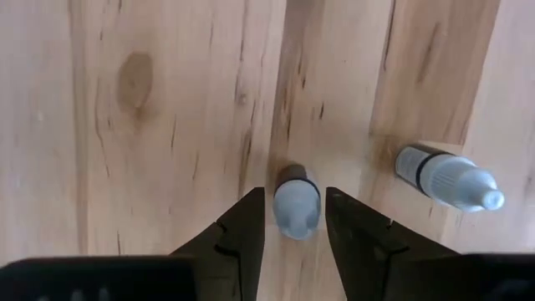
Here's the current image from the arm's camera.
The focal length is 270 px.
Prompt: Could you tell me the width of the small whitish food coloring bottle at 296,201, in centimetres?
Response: 1.7 centimetres, roughly.

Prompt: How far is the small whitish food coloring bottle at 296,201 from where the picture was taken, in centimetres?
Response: Somewhere near 9.6 centimetres.

